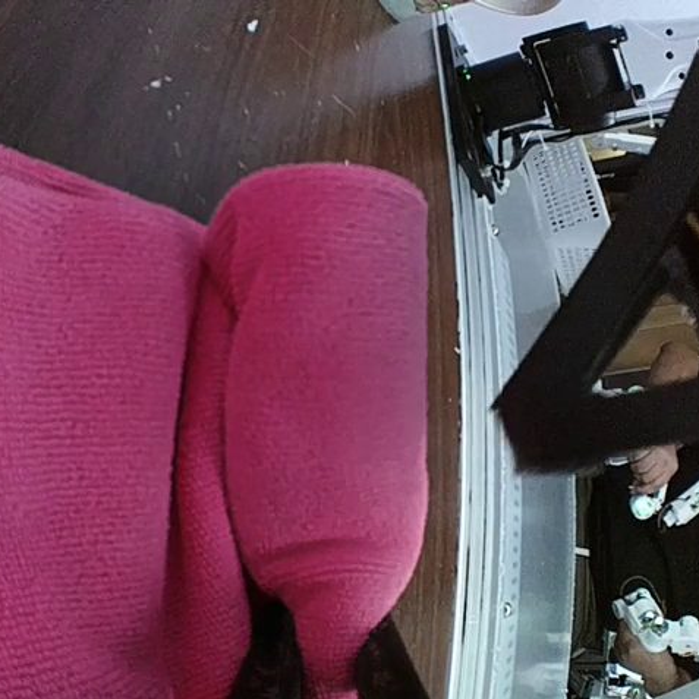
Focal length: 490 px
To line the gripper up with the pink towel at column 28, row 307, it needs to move 42 millimetres to the left.
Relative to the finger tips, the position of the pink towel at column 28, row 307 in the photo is higher.
